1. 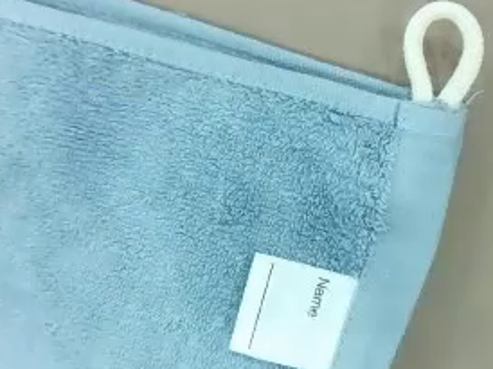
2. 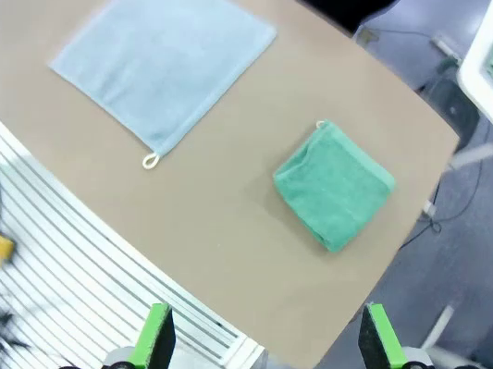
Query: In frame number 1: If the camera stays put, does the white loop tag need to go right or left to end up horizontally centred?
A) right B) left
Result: B)
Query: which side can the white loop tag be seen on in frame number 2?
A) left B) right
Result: A)
